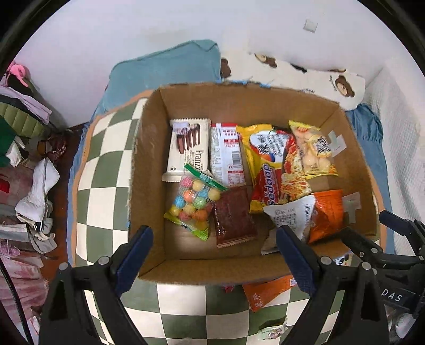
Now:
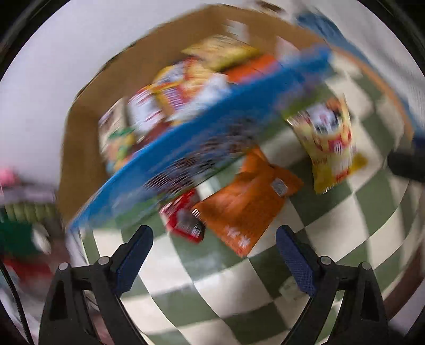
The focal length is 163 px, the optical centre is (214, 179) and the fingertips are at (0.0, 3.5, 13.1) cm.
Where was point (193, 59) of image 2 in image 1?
[294, 142]
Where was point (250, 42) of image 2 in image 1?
[338, 166]
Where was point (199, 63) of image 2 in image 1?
[299, 155]
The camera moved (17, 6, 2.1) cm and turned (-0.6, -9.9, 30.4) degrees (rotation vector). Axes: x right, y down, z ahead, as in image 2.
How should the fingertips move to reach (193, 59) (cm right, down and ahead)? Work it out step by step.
In image 1: (294, 142)
Lens distortion: too large to triangulate
Depth ≈ 22.4 cm
Right of the camera ≈ -3.6 cm
Down from the camera ≈ -20.8 cm
Offset = (right, down, depth) - fingertips = (-3.6, -20.8, 22.4) - (0.0, 3.5, 13.1) = (-3.6, -24.3, 9.3) cm
Between the fingers? no
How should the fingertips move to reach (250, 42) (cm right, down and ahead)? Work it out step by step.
In image 1: (338, 166)
Lens distortion: too large to triangulate
Depth ≈ 18.3 cm
Right of the camera ≈ 5.7 cm
Down from the camera ≈ -21.5 cm
Offset = (right, down, depth) - fingertips = (5.7, -21.5, 18.3) - (0.0, 3.5, 13.1) = (5.7, -25.0, 5.2) cm
Between the fingers? no
